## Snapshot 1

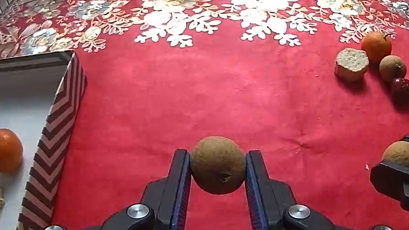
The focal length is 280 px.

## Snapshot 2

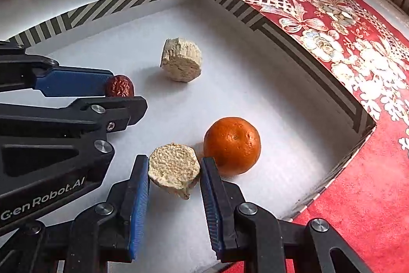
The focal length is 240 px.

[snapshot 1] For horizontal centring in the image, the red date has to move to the left.
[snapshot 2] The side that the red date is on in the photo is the left.
